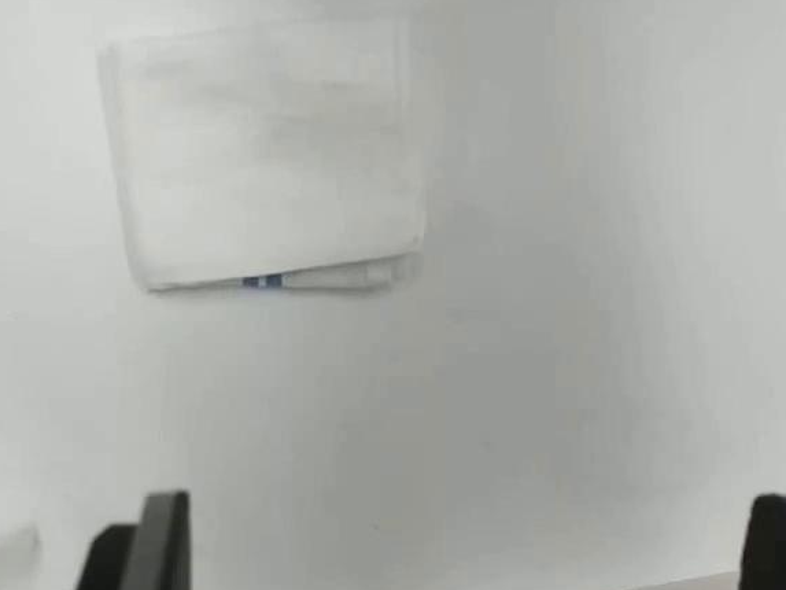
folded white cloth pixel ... (272, 154)
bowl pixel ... No bowl in this image
